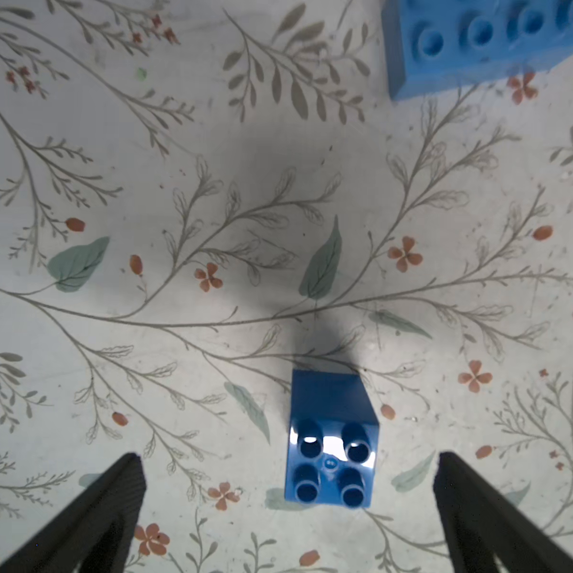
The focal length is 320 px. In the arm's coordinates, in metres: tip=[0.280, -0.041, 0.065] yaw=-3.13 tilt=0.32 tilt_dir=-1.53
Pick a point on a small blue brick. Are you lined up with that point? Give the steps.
Small blue brick: pixel (332, 441)
Spot straight below the gripper: (287, 429)
Offset right in the image ≈ 0.016 m
Offset up in the image ≈ -0.004 m
Image right, in the arm's axes = (cos(yaw), sin(yaw)) = (cos(-3.13), sin(-3.13)) = (-1.000, -0.012)
Image up, in the arm's axes = (-sin(yaw), cos(yaw)) = (0.012, -1.000)
Move = offset right * image right + offset up * image up = 0.016 * (-1.000, -0.012) + (-0.004) * (0.012, -1.000) = (-0.016, 0.004) m
New position = tip + move = (0.280, -0.041) + (-0.016, 0.004) = (0.264, -0.037) m
Distance to move = sqrt((-0.016)^2 + 0.004^2) = 0.016 m
Lined up (within 0.02 m)? 0.016 < 0.02, so yes
